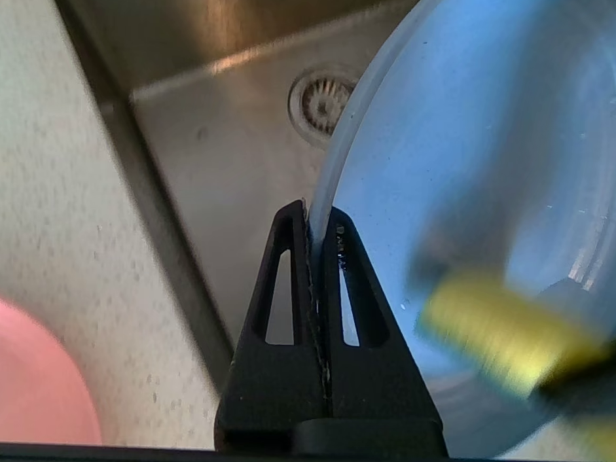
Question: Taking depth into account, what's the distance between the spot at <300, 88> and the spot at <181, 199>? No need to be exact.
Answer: About 22 centimetres.

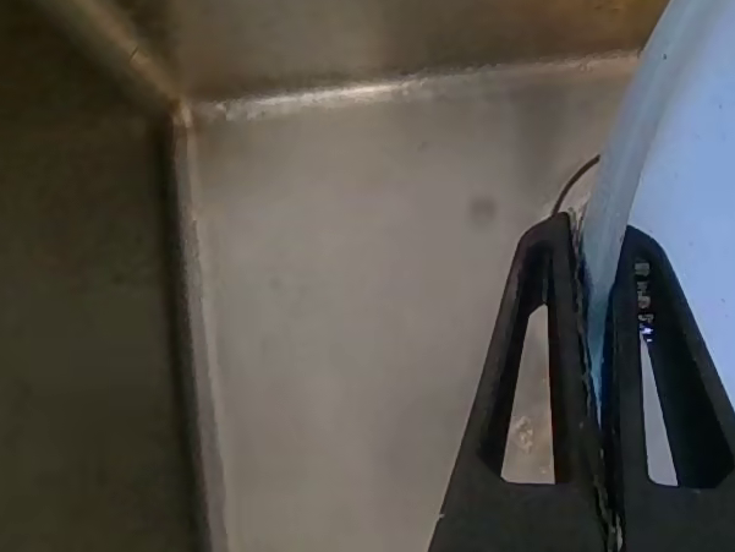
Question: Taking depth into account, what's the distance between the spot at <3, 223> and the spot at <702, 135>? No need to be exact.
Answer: About 20 centimetres.

